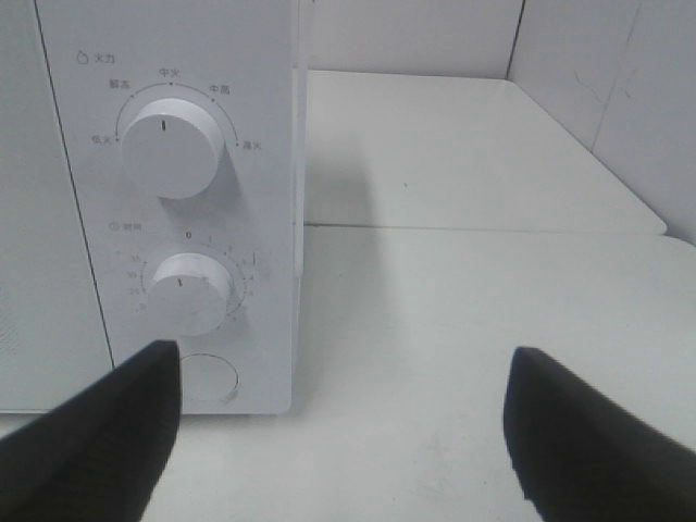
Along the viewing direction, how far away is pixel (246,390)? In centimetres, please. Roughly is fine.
Roughly 30 cm

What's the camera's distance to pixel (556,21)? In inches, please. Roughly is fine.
Roughly 33 in

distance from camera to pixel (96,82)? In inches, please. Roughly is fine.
Roughly 8 in

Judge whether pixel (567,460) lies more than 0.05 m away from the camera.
Yep

